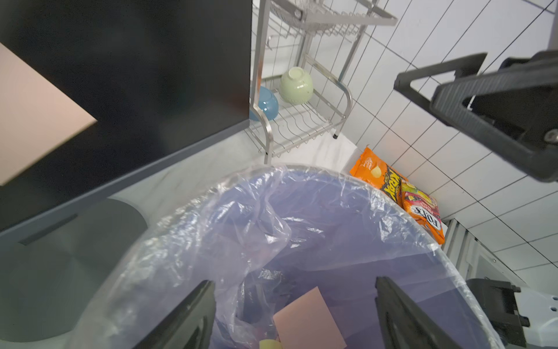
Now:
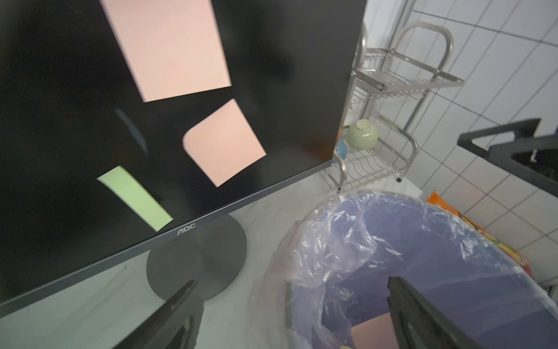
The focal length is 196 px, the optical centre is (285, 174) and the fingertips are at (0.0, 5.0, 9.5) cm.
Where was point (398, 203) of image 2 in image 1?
[311, 179]
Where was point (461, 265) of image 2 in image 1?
[380, 245]
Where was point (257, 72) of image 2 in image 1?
out of view
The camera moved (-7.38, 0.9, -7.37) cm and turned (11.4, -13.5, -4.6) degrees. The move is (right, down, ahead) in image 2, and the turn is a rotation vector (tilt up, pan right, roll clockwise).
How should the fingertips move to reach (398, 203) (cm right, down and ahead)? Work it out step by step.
Same point in image 1: (311, 179)
Lens distortion: small
Corrected for the turn = (311, 179) rotated by (-11.4, 13.5, 4.6) degrees = (360, 225)
Parallax in x = 360 - 398 = -38 px
Pixels from centre = 360 - 285 = 75 px
Depth = (focal length * move right - pixels from centre * move ahead) / parallax = (196 * (-7.38) - 75 * (-7.37)) / (-38) = (-1446.48 - (-552.75)) / (-38) = -893.73 / (-38) = 23.5 cm
Right of the camera ≈ 13.6 cm
Down from the camera ≈ 3.3 cm
Offset = (right, down, depth) - fingertips = (13.6, 3.3, 23.5) - (0.0, 5.0, 9.5) = (13.6, -1.7, 14.0) cm
Between the fingers? no
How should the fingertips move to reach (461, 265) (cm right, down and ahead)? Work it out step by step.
Same point in image 1: (380, 245)
Lens distortion: small
Corrected for the turn = (380, 245) rotated by (-11.4, 13.5, 4.6) degrees = (452, 323)
Parallax in y = 323 - 265 = 58 px
Pixels from centre = 323 - 174 = 149 px
Depth = (focal length * move down - pixels from centre * move ahead) / parallax = (196 * 0.9 - 149 * (-7.37)) / 58 = (176.4 - (-1098.13)) / 58 = 1274.53 / 58 = 22.0 cm
Right of the camera ≈ 19.9 cm
Down from the camera ≈ 9.6 cm
Offset = (right, down, depth) - fingertips = (19.9, 9.6, 22.0) - (0.0, 5.0, 9.5) = (19.9, 4.6, 12.5) cm
Between the fingers? no
